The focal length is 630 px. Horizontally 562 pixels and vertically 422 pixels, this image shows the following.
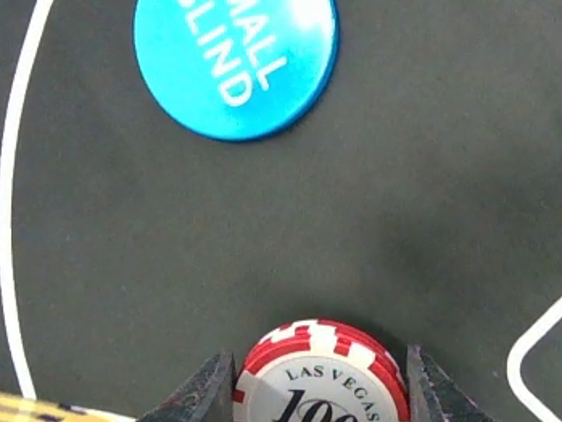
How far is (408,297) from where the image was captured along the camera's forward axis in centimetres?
15.3

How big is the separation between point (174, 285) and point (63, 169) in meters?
0.04

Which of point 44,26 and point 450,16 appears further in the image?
point 44,26

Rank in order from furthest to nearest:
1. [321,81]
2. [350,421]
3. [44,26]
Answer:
[44,26] → [321,81] → [350,421]

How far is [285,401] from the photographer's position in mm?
136

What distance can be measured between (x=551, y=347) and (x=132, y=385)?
0.11 meters

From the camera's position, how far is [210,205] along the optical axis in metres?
0.17

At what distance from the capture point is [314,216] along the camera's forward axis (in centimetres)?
15.9

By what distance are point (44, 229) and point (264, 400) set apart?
9.5 cm

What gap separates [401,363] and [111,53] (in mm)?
108

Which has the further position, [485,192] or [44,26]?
[44,26]

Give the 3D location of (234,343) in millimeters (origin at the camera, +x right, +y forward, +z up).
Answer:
(-12, 168, -35)

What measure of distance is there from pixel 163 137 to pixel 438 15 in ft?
0.24

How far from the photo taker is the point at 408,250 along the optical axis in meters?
0.15

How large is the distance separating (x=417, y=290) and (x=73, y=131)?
0.10 m

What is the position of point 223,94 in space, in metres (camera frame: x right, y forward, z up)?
(-0.014, 0.160, 0.028)

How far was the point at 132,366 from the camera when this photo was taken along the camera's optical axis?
177 millimetres

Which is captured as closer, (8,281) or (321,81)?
(321,81)

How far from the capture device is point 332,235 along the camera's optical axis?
15.8 cm

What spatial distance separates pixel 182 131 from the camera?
168 mm

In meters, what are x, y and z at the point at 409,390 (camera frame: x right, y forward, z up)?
(0.028, 0.133, -0.039)

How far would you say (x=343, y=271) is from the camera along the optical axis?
6.21 inches

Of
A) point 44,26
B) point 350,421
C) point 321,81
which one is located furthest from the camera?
point 44,26
